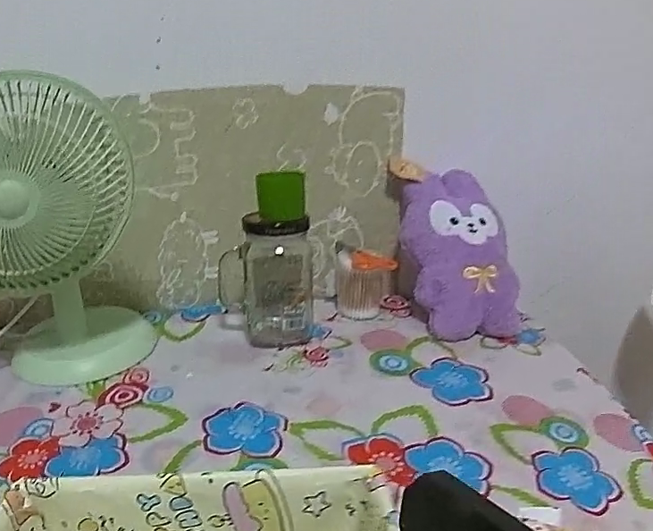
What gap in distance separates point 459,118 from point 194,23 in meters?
0.353

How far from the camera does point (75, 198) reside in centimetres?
43.8

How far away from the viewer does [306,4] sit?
629 millimetres

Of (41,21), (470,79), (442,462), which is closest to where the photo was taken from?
(442,462)

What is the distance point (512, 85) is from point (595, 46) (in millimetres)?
167

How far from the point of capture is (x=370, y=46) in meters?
0.660

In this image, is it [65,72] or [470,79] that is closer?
[65,72]

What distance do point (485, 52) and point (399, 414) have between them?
0.497m

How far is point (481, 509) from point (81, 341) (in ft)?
1.866

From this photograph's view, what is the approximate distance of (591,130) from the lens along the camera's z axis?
2.451ft

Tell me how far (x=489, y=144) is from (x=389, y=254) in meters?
0.211

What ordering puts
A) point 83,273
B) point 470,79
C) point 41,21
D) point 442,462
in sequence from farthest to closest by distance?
1. point 470,79
2. point 41,21
3. point 83,273
4. point 442,462

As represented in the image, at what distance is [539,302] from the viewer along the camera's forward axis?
817mm

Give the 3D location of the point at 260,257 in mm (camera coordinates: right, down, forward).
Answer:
(-68, -8, 571)

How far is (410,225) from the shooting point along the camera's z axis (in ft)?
2.200

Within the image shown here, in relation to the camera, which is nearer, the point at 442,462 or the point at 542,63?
the point at 442,462

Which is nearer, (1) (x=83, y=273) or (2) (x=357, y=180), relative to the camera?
(1) (x=83, y=273)

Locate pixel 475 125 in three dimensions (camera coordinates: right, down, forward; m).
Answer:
(0.204, -0.195, 0.716)

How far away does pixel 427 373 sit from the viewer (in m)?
0.551

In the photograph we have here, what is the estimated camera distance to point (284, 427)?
45.2 centimetres

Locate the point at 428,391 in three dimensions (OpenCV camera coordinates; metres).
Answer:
(0.100, 0.118, 0.518)

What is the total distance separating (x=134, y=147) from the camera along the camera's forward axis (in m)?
0.641

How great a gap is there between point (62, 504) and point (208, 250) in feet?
1.584
